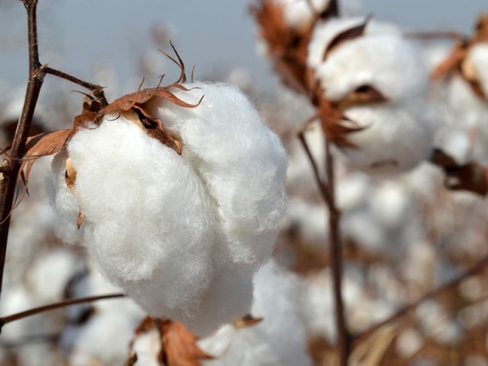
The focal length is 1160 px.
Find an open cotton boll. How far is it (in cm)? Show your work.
Location: (143, 216)
Edges: (101, 125), (191, 316)
Size in the image = sqrt((191 - 101)^2 + (316 - 125)^2) = 211 px
Physical size: about 7.0 cm
Depth = focal length * physical size / size in the image = 1160 * 7.0 / 211 = 38.5 cm
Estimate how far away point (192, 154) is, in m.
0.40
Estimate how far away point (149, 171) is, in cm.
37.9
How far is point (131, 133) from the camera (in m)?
0.38
